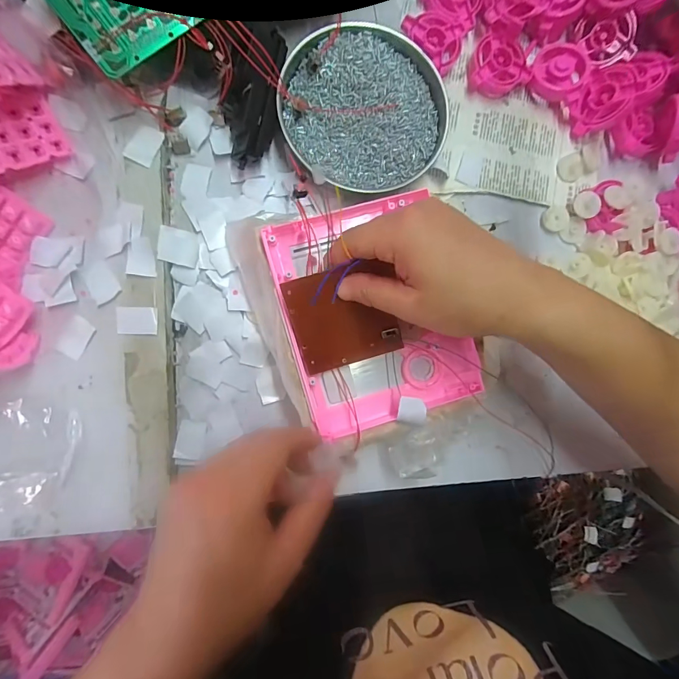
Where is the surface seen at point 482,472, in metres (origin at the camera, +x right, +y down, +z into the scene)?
(0.127, 0.118, 0.333)

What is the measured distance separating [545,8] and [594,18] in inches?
1.87

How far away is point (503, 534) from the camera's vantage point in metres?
0.379

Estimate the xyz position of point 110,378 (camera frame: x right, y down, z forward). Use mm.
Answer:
(-174, 29, 285)

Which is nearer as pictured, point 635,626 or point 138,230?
point 138,230

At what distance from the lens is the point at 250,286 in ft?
0.961

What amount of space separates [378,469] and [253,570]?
156 mm

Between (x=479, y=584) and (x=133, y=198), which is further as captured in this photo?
(x=479, y=584)

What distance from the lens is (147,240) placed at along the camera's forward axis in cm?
28.7

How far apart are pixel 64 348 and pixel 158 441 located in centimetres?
9.8

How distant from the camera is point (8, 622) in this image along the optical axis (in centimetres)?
80.6

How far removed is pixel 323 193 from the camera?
12.53 inches

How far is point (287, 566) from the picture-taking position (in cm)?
19.8

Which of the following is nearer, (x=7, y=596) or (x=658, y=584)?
(x=658, y=584)

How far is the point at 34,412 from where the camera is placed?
0.863 feet

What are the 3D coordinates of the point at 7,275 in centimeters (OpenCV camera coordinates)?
(-23.7, -4.6, 26.8)

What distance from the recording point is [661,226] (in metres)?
0.334

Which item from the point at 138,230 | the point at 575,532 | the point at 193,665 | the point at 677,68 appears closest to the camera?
the point at 193,665

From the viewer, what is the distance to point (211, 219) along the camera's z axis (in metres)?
0.304

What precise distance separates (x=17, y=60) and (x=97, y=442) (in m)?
0.273

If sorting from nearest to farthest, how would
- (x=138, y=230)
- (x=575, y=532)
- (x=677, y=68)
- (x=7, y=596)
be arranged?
1. (x=138, y=230)
2. (x=677, y=68)
3. (x=575, y=532)
4. (x=7, y=596)

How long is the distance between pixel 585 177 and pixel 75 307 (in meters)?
0.451

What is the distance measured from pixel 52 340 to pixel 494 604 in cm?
45.2
